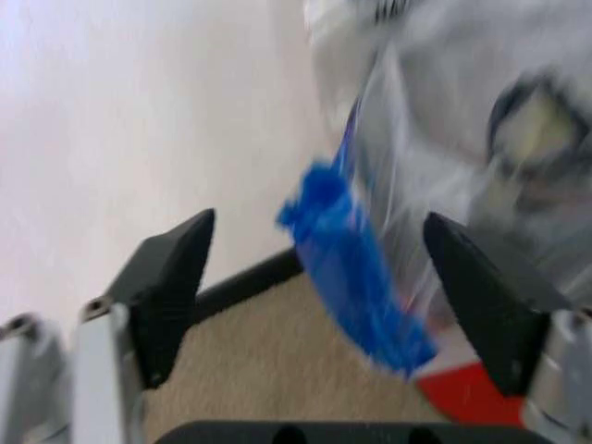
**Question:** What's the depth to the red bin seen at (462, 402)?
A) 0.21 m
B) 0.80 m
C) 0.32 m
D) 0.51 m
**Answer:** C) 0.32 m

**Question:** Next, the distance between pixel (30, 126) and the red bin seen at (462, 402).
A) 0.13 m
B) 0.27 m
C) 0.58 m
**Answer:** C) 0.58 m

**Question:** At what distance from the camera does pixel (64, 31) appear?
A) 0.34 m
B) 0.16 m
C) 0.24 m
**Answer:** A) 0.34 m

